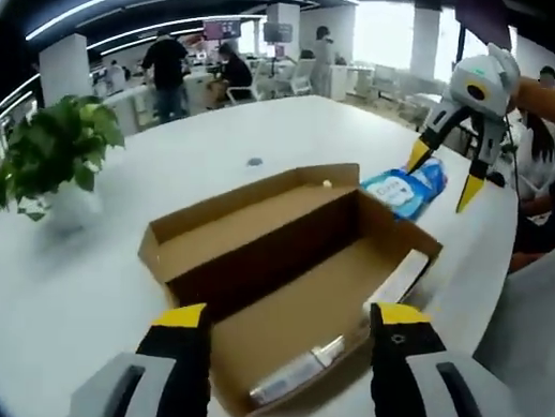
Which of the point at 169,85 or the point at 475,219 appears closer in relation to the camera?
the point at 475,219

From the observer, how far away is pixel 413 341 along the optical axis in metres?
0.068

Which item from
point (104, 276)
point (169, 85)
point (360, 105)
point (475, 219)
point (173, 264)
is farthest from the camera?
point (360, 105)

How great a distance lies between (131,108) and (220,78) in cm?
124.3

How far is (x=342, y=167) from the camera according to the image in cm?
34.9

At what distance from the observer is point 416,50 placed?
3.193 metres

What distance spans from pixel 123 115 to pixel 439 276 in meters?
3.216

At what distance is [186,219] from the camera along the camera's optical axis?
35.2 centimetres

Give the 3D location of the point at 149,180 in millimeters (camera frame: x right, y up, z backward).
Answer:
(-332, 70, -516)

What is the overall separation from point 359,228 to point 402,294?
0.501 feet

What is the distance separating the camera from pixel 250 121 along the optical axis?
2.668 ft

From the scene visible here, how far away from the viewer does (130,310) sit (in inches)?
10.03

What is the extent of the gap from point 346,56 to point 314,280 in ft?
18.934

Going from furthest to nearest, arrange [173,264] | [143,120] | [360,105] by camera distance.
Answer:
[360,105] > [143,120] > [173,264]

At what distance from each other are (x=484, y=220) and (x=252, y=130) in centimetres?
75.1

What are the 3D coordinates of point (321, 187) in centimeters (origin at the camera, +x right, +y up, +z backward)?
(7.8, 3.8, -39.0)

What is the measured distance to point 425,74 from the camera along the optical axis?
10.769 ft

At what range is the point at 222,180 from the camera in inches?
19.78

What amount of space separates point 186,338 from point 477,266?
45.4cm

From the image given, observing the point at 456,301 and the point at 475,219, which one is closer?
the point at 456,301

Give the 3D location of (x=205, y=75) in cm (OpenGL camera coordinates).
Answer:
(-97.4, 172.9, -249.7)

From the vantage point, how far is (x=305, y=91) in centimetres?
299.5

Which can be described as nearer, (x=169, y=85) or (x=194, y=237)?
(x=194, y=237)
